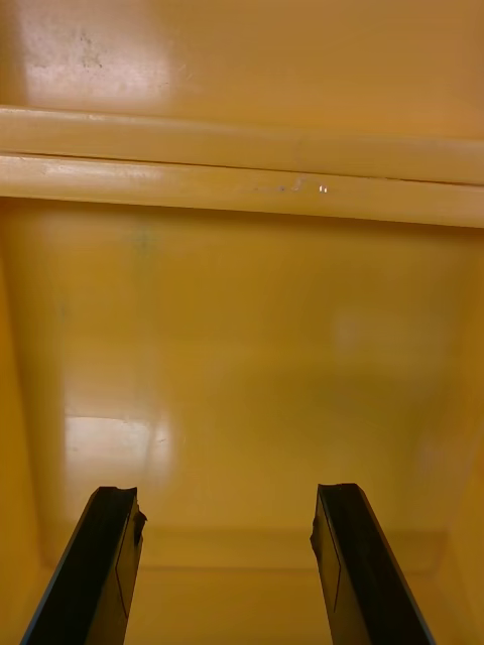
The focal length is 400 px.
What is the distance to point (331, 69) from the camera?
0.190 m

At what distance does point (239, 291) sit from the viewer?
0.742ft

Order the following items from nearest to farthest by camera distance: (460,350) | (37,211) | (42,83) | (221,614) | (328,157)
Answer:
(328,157)
(42,83)
(37,211)
(460,350)
(221,614)

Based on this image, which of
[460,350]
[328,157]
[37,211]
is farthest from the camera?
[460,350]

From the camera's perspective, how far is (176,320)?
0.232 metres

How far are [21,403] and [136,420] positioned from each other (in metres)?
0.073

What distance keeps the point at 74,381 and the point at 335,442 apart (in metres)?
0.173

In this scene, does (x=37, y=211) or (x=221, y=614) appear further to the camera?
(x=221, y=614)

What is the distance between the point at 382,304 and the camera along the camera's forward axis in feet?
0.755

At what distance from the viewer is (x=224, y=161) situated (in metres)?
0.143

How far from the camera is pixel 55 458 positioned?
0.865 feet

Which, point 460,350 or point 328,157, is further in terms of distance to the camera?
point 460,350

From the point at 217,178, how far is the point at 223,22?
94 mm

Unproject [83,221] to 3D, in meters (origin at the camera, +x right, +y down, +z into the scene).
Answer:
(-0.080, -0.049, 0.212)

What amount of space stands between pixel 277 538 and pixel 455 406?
0.516 feet

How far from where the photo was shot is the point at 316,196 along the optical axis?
0.147 metres

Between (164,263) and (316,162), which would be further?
(164,263)

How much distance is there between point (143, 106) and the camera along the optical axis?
0.193m

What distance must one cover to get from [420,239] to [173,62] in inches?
6.17

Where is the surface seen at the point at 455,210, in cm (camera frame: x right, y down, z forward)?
(8.5, -3.9, 15.0)

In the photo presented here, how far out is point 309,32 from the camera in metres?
0.184

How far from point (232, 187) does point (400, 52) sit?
0.395ft

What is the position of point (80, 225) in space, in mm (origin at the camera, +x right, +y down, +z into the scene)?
(-82, -47, 213)
